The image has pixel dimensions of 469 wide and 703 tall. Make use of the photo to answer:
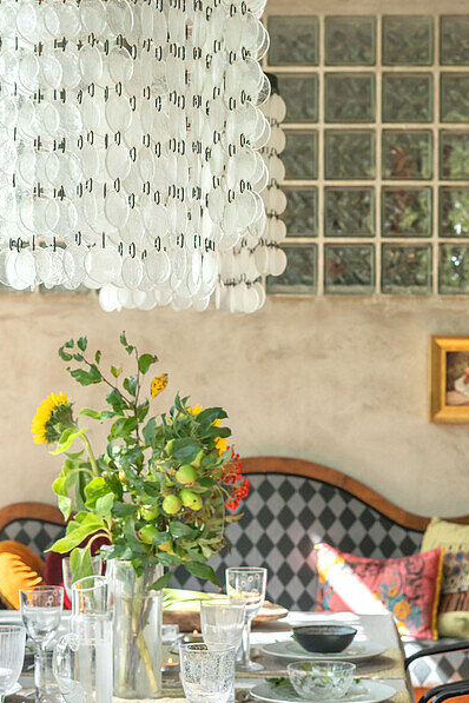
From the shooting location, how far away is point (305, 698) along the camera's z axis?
91.2 inches

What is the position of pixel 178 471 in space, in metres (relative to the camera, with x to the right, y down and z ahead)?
(-0.10, 0.21, 2.27)

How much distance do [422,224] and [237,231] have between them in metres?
2.65

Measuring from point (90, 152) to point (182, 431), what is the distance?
53 cm

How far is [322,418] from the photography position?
510 cm

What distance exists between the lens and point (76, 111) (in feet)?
7.46

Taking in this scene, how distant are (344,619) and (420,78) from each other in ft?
8.61

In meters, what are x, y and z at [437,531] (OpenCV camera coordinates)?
(0.77, 0.68, 4.83)

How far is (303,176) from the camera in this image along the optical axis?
203 inches

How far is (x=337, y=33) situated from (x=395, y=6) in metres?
0.25

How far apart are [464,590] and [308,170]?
5.76ft

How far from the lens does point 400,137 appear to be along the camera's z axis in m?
5.12

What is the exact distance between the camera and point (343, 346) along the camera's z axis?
16.8 ft

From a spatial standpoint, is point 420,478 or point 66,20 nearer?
point 66,20

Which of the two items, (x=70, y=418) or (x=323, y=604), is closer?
(x=70, y=418)

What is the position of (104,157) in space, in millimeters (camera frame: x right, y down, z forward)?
(-238, -355, 2355)

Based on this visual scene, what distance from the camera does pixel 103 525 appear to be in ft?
7.74

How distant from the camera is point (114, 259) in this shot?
2501mm

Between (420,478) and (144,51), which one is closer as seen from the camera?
(144,51)

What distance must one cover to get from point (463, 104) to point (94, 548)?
10.1ft

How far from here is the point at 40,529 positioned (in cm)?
498
